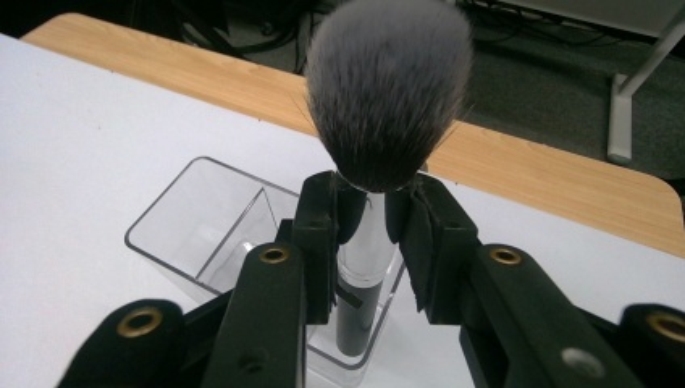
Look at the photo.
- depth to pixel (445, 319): 3.3 inches
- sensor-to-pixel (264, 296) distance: 2.4 inches
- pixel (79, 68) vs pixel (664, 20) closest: Pixel (79, 68)
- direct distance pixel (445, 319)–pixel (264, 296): 1.8 inches
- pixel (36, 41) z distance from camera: 18.6 inches
